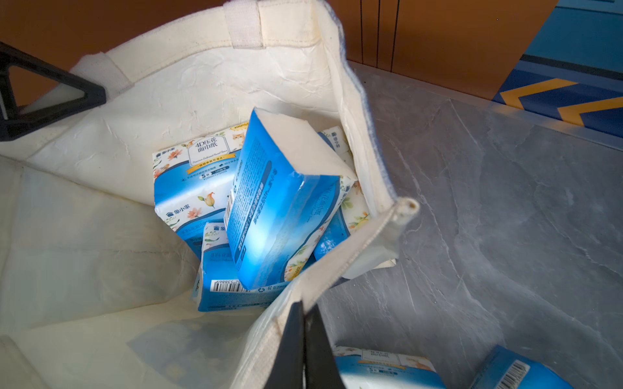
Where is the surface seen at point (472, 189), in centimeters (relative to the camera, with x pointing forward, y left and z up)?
(35.7, -27.5, 0.1)

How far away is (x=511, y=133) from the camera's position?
14.65 inches

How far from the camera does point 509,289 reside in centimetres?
30.1

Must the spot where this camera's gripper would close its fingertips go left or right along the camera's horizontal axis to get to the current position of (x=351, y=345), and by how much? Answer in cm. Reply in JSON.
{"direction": "right", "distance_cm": 6.9}

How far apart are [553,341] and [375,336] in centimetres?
21.4

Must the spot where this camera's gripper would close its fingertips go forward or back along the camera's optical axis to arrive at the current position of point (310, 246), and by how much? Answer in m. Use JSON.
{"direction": "forward", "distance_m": 0.092}

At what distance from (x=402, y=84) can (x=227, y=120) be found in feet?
1.269

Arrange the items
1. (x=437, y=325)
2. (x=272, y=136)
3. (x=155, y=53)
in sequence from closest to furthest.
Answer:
1. (x=272, y=136)
2. (x=155, y=53)
3. (x=437, y=325)

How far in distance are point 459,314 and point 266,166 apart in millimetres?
338

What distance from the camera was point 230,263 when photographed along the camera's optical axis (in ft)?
0.690

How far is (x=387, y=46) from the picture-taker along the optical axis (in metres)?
0.462

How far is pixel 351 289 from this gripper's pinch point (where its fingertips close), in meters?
0.284

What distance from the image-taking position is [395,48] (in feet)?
1.498

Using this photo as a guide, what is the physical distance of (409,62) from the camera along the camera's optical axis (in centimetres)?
46.2

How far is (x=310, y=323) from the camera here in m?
0.079

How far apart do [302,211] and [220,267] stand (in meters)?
0.111

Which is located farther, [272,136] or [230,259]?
[230,259]

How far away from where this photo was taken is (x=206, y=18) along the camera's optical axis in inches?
7.62

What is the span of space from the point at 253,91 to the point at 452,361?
1.328 ft

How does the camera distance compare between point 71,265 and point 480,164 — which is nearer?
point 71,265

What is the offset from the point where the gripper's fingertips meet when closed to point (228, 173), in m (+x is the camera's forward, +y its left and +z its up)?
(0.116, 0.074, 0.065)

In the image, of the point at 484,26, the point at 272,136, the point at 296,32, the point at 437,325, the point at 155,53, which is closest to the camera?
the point at 272,136

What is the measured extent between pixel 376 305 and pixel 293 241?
0.238m

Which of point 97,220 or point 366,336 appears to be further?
point 366,336

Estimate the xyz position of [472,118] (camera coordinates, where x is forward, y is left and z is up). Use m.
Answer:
(0.398, -0.307, 0.122)

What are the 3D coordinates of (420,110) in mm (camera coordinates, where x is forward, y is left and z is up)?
(432, -228, 148)

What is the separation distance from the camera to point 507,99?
0.399 meters
